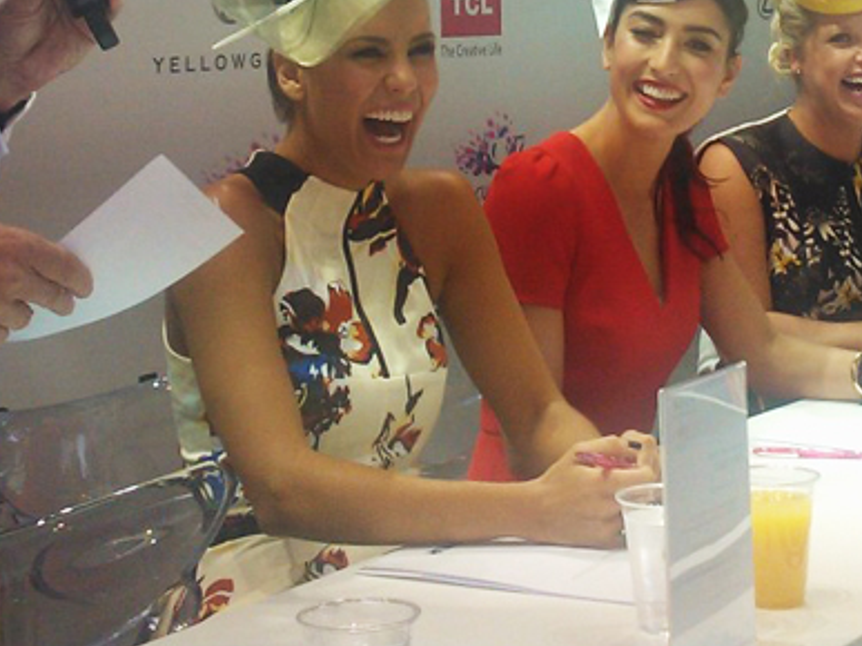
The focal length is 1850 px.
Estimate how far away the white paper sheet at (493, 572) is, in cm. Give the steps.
Opposite edges: (359, 563), (632, 592)
Physical size ≈ 25.2 cm
Size in the image = sqrt((632 - 359)^2 + (592 - 563)^2) = 275 px
Distance from the camera = focal length * physical size / size in the image = 1850 * 25.2 / 275 = 169.5 cm
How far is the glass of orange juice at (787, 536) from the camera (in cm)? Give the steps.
Opposite edges: (784, 462), (778, 611)
Physical size ≈ 12.2 cm
Size in the image = sqrt((784 - 778)^2 + (611 - 462)^2) = 149 px
Distance from the camera = focal length * physical size / size in the image = 1850 * 12.2 / 149 = 151.5 cm
